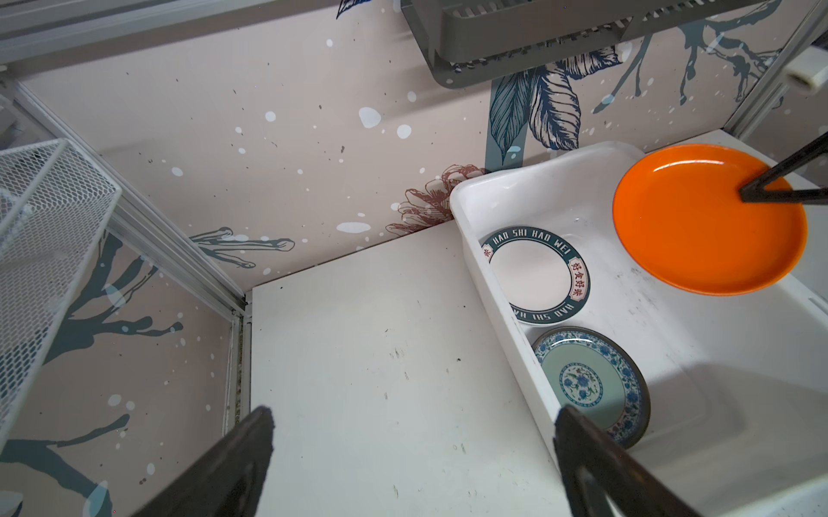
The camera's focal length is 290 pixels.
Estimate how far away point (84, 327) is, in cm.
31.7
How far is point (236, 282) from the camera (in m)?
0.57
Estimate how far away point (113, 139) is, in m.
0.35
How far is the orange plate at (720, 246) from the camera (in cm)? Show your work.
Actual size ≈ 14.7 cm
Edge pixels: (695, 292), (724, 147)
Size in pixels = sqrt((724 - 695)^2 + (292 - 147)^2) = 148 px
Depth = focal length * actual size / size in pixels = 290 * 14.7 / 148 = 28.8 cm
